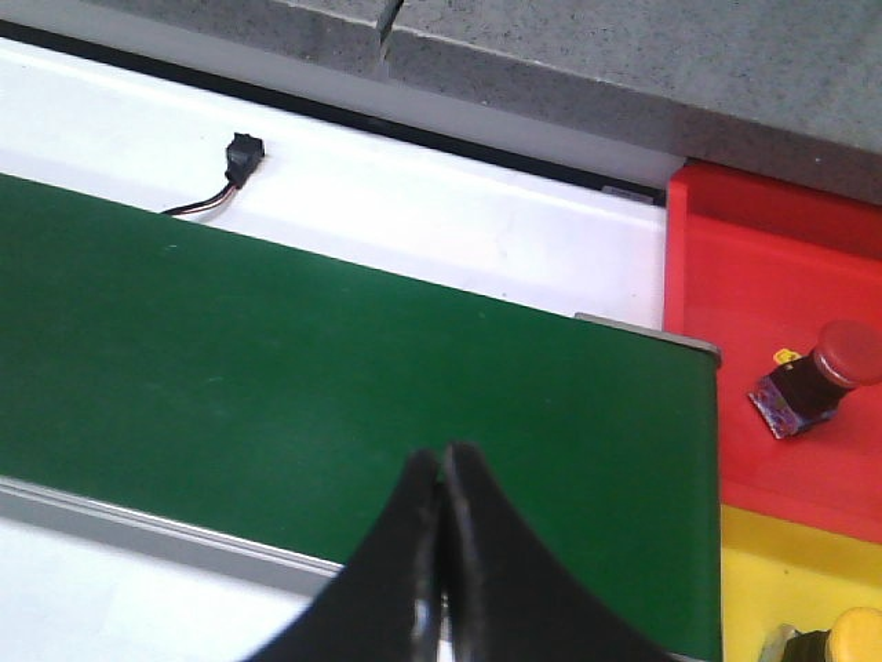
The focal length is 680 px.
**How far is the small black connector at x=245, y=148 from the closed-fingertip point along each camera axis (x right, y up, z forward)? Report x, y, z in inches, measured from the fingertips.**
(-5.3, 5.8, 14.0)

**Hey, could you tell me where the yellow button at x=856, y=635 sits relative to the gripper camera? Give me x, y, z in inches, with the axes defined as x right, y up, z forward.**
(6.6, -5.0, 10.7)

